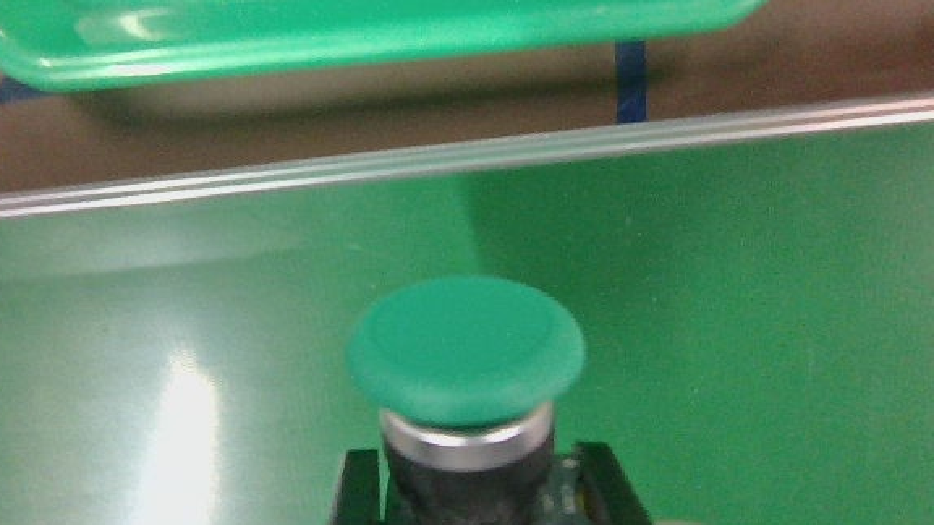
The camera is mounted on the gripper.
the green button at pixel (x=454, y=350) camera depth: 12.8 centimeters
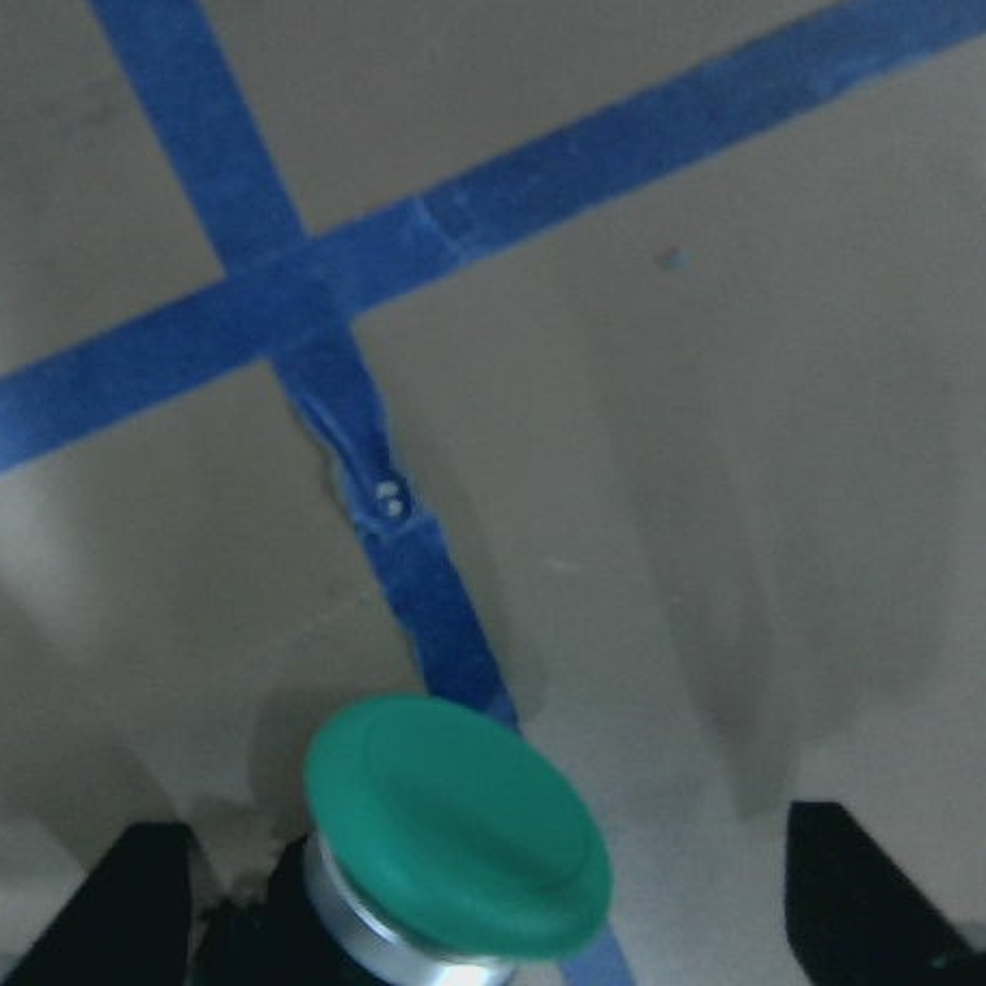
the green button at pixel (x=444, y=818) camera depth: 11.3 centimeters
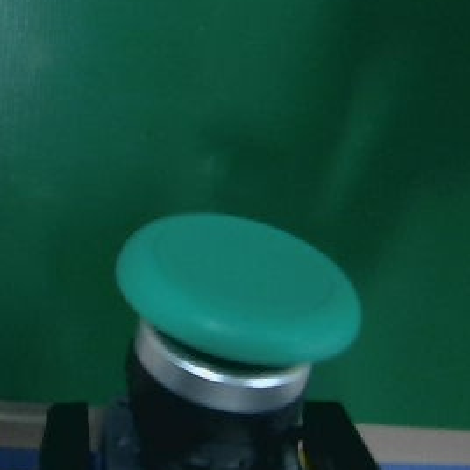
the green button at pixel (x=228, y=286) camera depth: 13.4 centimeters
